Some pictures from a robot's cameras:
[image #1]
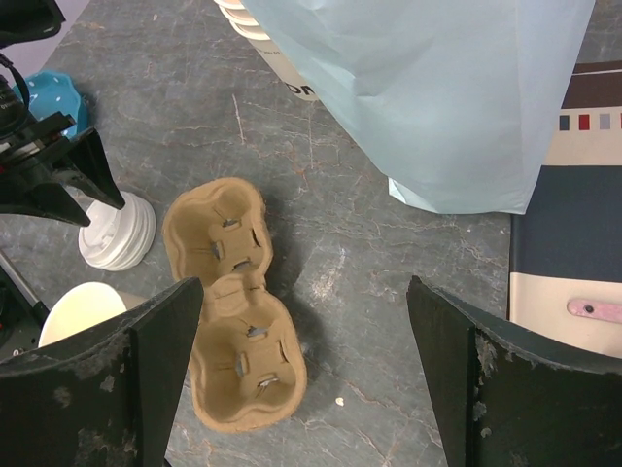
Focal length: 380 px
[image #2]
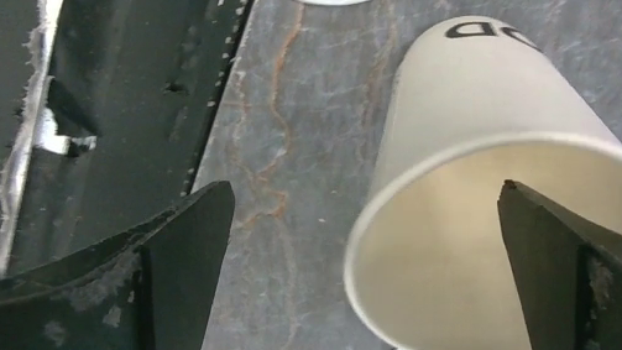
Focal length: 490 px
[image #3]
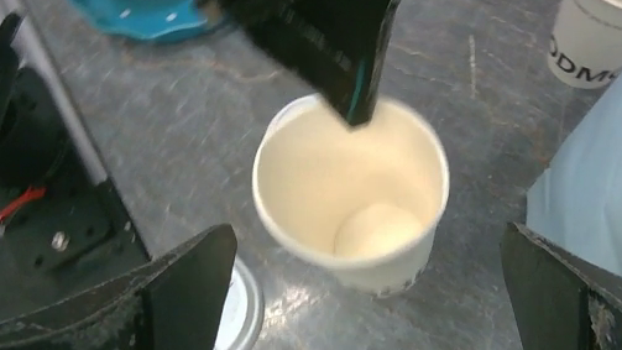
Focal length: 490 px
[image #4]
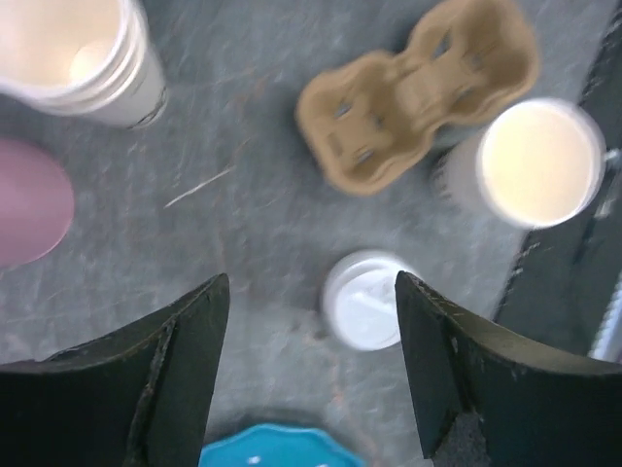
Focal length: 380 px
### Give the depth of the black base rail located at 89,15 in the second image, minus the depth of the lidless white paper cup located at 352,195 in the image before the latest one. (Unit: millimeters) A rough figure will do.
-122

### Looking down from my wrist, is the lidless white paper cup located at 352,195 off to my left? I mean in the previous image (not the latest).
Yep

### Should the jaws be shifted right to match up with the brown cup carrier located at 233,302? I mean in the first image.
Nope

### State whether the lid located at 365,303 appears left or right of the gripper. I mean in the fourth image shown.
right

